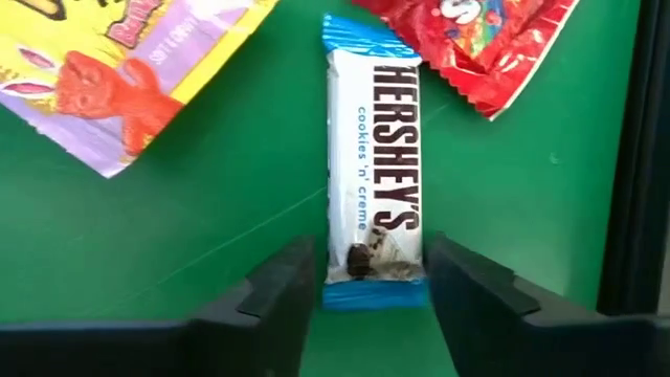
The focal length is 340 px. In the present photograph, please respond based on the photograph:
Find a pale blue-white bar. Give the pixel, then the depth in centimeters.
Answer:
[374,157], 9.7 centimeters

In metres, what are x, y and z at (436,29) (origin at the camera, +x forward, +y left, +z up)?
(0.098, -0.028, 0.046)

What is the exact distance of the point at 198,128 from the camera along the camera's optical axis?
0.315 feet

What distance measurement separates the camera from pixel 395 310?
10.4 centimetres

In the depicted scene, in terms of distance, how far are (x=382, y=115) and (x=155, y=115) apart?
5.9cm

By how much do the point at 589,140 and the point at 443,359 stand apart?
85 millimetres

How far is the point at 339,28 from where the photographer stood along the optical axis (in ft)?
0.322

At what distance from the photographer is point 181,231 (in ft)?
0.312

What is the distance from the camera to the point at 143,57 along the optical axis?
8.0 cm

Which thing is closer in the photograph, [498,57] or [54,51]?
[54,51]

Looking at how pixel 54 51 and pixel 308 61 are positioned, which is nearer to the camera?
pixel 54 51

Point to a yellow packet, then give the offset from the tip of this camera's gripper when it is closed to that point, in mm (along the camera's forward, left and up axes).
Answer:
(115, 72), offset (-31, 63, 45)

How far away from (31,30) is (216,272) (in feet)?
0.233

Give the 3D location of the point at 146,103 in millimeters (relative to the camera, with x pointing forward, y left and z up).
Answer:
(81, 47, 20)

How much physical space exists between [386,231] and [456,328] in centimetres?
3.0

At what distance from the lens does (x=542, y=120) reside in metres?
0.109

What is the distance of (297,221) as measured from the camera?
0.100m

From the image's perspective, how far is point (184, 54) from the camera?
82 mm
